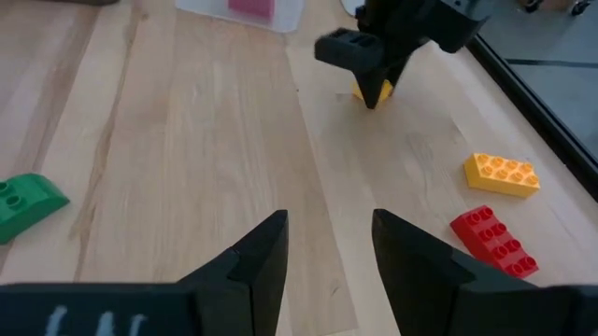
Question: If the green curved block located at (32,197) stays put and the yellow block located at (501,175) is nudged so they separate, which way is the yellow block located at (501,175) nudged, right or left, as the camera sees it?
(1) right
(2) left
Answer: 1

Question: If the green curved block located at (32,197) should be pushed toward the yellow block located at (501,175), do the fingers go on its left or right side in the camera image?
(1) right
(2) left
Answer: 2

